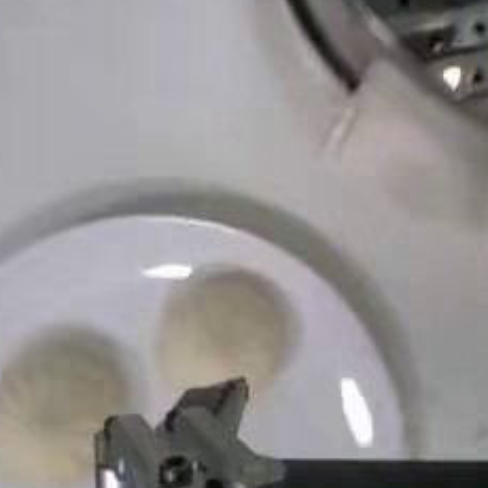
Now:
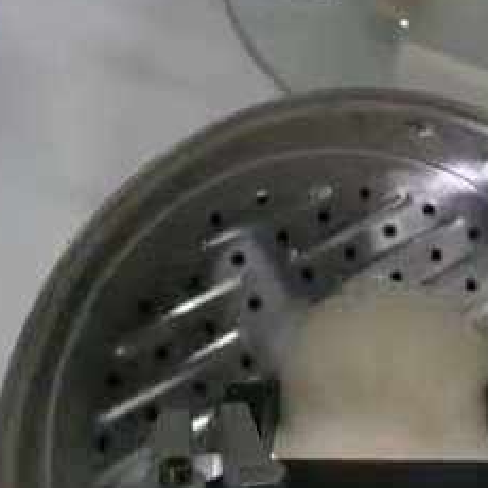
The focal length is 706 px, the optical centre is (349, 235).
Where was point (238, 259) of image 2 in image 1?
out of view
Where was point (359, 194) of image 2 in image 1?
out of view
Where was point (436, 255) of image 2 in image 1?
out of view
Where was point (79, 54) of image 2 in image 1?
out of view
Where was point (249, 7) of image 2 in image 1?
out of view
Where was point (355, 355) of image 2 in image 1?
out of view
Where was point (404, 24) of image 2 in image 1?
out of view
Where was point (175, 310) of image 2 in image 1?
out of view
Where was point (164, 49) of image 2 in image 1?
out of view
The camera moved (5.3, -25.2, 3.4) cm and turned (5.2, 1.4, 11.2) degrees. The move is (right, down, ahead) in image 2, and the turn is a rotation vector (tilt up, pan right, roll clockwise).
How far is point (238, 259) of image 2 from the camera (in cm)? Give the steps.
Same point in image 1: out of view, so can't triangulate
Estimated depth ~ 34.3 cm
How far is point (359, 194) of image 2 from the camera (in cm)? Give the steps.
Same point in image 1: out of view, so can't triangulate
Estimated depth ~ 36.2 cm
